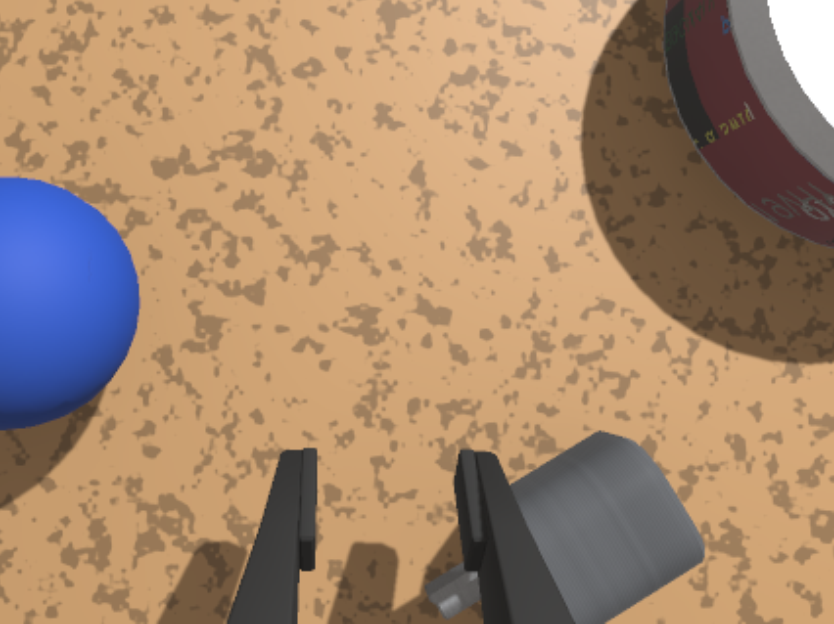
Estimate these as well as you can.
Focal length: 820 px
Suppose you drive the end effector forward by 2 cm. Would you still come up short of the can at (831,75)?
Yes.

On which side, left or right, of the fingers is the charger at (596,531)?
For the charger at (596,531), it's right.

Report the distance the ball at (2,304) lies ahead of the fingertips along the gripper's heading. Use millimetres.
It's 7 mm.

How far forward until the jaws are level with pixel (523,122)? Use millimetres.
Estimated 65 mm.

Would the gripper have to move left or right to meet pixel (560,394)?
Pixel (560,394)? right.

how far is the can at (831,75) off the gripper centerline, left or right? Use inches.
2.8 in right to line up with the can at (831,75).

